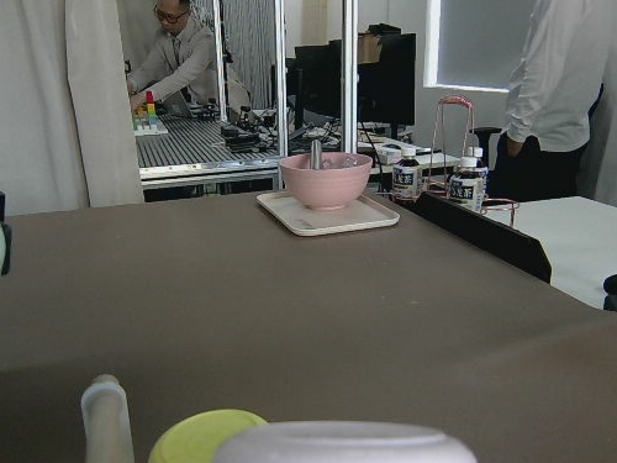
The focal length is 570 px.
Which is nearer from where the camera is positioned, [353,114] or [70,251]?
[70,251]

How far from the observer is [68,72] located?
1.650 m

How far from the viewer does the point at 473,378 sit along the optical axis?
583 millimetres

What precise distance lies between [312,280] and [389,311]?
0.145 meters

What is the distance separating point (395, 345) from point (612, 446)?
9.24 inches

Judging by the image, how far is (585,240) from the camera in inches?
51.35

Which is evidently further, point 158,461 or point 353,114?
point 353,114

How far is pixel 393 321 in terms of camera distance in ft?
2.319

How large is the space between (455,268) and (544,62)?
1.350m

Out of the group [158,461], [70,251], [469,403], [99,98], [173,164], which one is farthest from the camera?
[173,164]

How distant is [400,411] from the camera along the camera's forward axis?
533 millimetres

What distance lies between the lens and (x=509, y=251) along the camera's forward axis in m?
0.896

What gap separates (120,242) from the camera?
1022 millimetres

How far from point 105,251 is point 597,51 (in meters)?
1.797

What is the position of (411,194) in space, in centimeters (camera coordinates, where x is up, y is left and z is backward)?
(8.0, -22.2, -124.6)

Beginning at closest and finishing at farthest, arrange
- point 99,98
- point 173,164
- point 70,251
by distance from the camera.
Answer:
point 70,251
point 99,98
point 173,164

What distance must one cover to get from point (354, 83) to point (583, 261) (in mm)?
644

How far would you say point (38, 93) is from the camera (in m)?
1.644

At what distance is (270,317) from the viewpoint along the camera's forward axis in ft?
2.372

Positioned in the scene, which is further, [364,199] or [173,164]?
[173,164]

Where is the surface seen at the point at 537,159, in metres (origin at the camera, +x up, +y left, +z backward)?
(0.263, -0.840, -2.138)

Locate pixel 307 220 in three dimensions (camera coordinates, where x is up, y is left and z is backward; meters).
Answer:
(0.022, 0.001, -1.128)

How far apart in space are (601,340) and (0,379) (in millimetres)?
654
